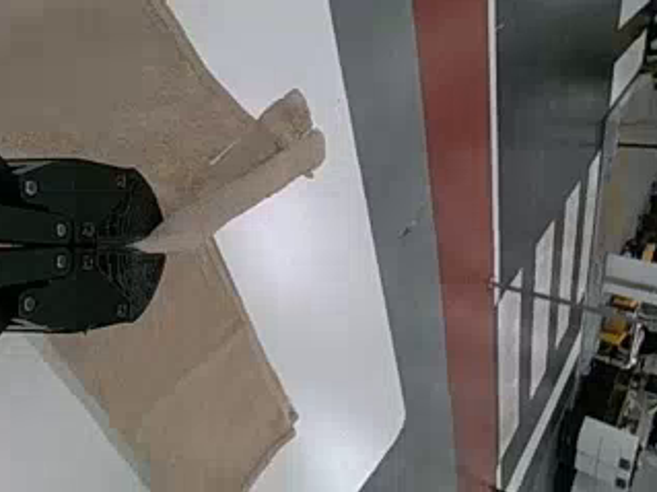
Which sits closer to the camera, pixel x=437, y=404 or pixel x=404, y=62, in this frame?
pixel x=404, y=62
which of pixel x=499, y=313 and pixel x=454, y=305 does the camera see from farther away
pixel x=499, y=313
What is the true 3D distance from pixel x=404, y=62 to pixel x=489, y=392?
10.2ft
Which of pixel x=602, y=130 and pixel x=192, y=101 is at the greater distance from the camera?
pixel x=602, y=130
